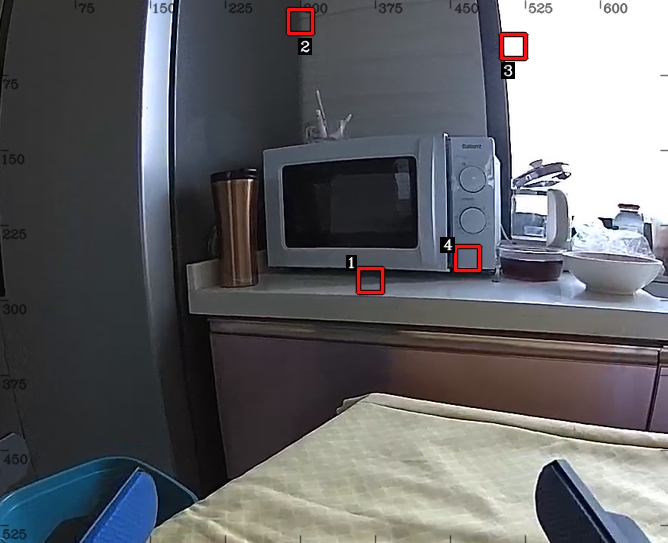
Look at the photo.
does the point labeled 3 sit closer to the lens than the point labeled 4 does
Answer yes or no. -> no
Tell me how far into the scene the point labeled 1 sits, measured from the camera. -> The depth is 793 mm.
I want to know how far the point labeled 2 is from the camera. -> The camera is 1224 mm from the point labeled 2.
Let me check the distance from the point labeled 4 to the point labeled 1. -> Best guess: 183 mm.
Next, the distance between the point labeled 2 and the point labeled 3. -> Best guess: 608 mm.
